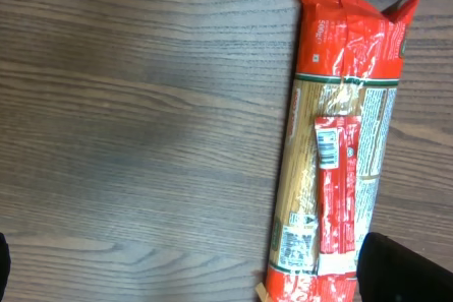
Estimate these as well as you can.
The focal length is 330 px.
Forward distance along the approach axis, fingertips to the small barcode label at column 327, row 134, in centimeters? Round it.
About 16 centimeters

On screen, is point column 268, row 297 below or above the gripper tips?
Below

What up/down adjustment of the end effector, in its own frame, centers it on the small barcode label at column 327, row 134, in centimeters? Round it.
Down by 4 centimeters

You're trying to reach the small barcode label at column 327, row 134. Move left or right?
Right

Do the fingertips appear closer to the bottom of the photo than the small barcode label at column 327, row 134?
Yes

